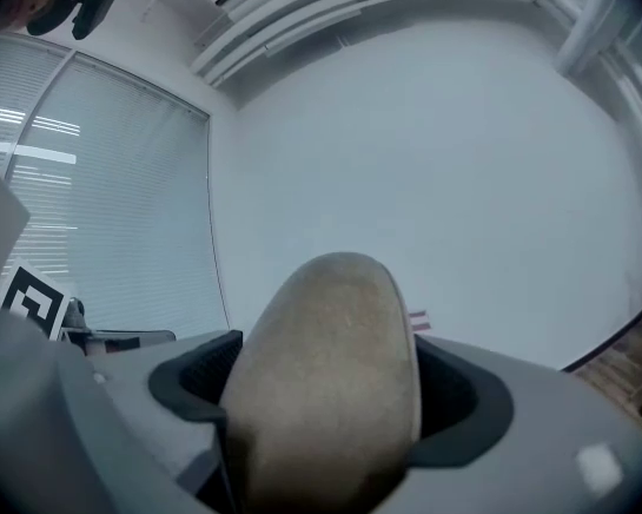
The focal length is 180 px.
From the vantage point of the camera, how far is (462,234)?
660mm

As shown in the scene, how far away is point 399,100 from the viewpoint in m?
0.653

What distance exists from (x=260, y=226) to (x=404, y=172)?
835 millimetres

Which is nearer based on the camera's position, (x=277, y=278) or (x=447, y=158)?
(x=447, y=158)

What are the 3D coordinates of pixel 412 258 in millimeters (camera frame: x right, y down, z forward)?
(423, 12, 766)

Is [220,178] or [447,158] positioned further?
[220,178]

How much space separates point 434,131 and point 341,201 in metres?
0.567

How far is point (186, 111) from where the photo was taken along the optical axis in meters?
0.697

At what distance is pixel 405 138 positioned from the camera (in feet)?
2.250

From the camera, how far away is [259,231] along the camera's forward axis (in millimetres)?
1035

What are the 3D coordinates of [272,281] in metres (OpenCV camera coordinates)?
(-0.288, 0.146, 1.042)

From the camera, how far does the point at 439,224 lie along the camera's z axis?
69.7 centimetres

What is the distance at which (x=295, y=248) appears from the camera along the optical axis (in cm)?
97.0

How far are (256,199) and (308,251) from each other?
0.462m

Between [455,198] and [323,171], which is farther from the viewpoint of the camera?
[323,171]

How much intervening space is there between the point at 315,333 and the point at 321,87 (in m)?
1.234

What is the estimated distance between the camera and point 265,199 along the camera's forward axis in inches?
39.17

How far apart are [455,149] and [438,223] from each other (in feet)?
1.177

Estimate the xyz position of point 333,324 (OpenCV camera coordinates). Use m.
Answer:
(0.006, 0.032, 0.082)

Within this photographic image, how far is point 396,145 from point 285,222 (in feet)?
2.279

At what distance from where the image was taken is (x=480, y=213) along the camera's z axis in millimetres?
614
